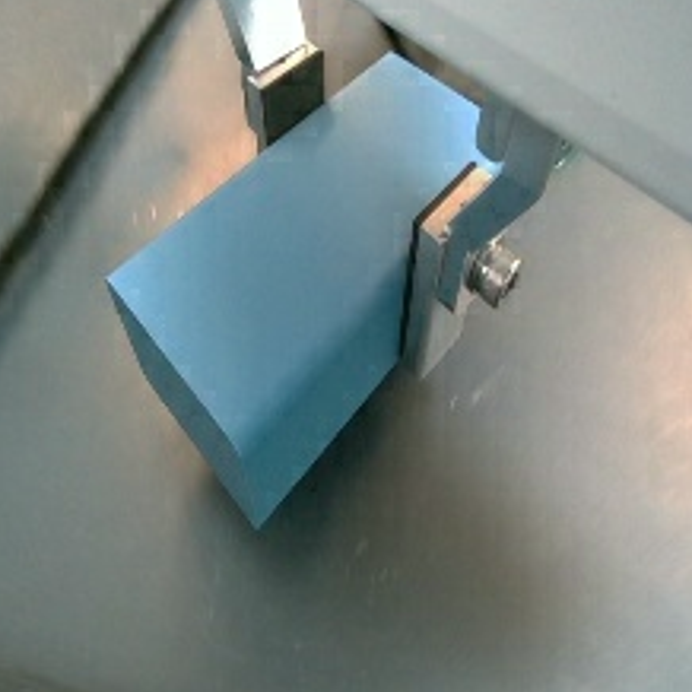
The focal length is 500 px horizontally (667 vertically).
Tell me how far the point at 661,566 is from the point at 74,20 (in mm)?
276

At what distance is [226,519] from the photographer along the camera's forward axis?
0.14 meters

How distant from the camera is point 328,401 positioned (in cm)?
12.2

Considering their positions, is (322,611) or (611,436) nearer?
(322,611)

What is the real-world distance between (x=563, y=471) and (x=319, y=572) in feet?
0.24

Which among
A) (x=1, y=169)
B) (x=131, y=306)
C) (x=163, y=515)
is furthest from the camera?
(x=1, y=169)

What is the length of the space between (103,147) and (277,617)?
0.594 ft

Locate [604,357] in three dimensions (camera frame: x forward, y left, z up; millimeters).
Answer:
(165, -86, -3)

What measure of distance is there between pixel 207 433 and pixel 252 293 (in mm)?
27

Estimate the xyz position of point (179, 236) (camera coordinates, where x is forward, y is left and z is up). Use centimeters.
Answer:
(12.5, 4.2, 2.1)

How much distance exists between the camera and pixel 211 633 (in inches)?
4.84

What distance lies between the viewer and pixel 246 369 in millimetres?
107

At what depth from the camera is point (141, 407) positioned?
156 millimetres

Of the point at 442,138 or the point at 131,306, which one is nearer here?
the point at 131,306

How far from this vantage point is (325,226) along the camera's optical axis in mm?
128

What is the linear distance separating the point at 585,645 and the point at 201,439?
103 mm

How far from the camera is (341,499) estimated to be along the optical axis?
141 mm

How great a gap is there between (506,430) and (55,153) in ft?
0.63

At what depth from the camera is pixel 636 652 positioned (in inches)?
4.77

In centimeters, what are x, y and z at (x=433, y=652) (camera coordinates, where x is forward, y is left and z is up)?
(12.1, -2.2, -5.7)

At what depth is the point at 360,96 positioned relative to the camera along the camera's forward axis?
15.5cm

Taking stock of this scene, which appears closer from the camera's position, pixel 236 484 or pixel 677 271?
pixel 236 484

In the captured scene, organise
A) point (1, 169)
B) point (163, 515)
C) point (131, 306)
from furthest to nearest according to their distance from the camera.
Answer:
point (1, 169)
point (163, 515)
point (131, 306)
